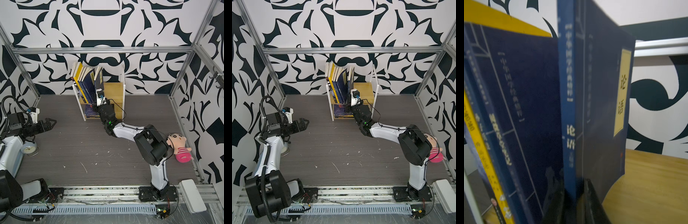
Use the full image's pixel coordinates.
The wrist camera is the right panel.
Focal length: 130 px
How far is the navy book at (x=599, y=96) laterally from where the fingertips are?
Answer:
right 1.5 cm
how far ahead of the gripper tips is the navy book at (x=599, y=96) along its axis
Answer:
2.8 cm
